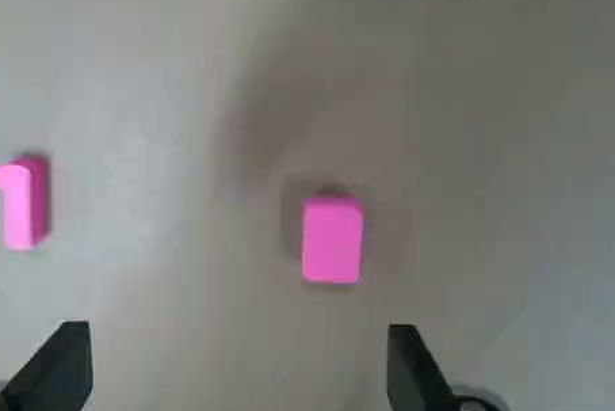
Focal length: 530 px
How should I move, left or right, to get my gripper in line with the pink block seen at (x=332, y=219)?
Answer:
right
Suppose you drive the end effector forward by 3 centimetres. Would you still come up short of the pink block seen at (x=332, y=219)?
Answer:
yes
